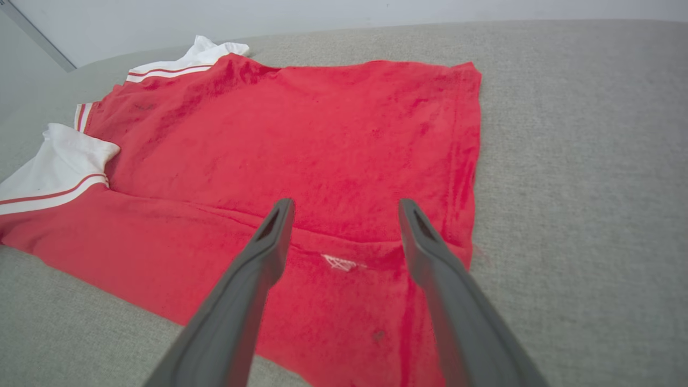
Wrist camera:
Seen from the camera, the surface at (x=615, y=282) lies at a depth of 12.7 centimeters.
Seen from the camera, the surface at (x=157, y=126) lies at a depth of 26.5 centimeters.
Seen from the camera, the surface at (x=139, y=71) lies at a depth of 33.5 centimeters.
Seen from the camera, the surface at (x=441, y=43) lies at a depth of 28.0 centimeters.
Seen from the camera, the surface at (x=365, y=328) lies at a depth of 13.5 centimeters.
